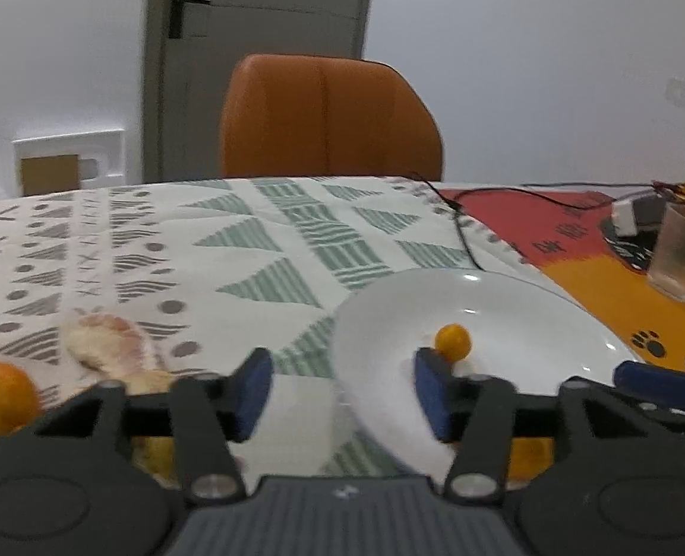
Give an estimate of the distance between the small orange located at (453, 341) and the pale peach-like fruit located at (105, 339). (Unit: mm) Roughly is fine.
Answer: 214 millimetres
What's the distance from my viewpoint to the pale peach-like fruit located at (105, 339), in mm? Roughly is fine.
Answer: 240 millimetres
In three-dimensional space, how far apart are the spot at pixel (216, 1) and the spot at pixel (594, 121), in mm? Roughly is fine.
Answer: 1327 millimetres
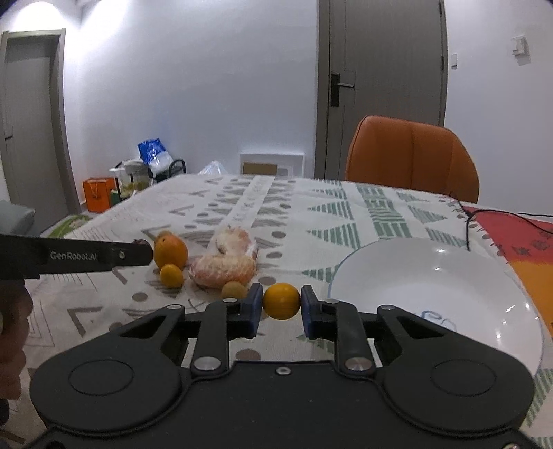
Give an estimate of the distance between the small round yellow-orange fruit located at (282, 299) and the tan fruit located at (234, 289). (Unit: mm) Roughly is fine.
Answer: 106 millimetres
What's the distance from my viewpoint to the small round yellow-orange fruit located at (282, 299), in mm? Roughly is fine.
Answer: 121 millimetres
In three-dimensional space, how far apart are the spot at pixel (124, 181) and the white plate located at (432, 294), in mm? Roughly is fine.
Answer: 2207 millimetres
